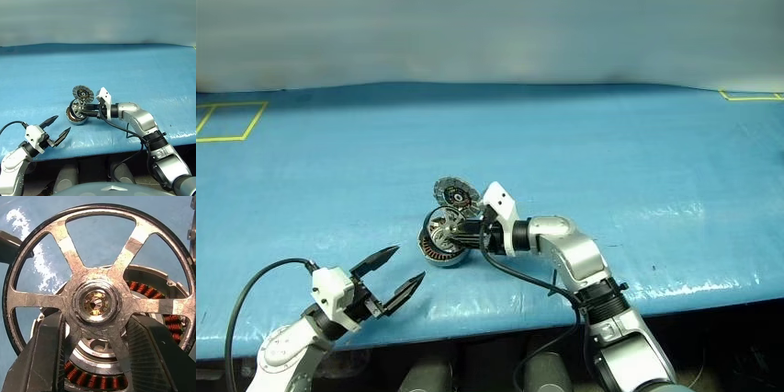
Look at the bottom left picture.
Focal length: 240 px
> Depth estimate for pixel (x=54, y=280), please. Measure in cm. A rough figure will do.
Around 23 centimetres.
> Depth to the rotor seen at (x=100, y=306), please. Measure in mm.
Around 98 millimetres.
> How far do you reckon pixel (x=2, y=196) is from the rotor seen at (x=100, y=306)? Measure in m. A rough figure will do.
Around 0.43 metres.
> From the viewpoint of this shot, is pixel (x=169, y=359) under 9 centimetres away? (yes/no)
Yes.
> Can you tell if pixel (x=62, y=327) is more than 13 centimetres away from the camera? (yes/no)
No.
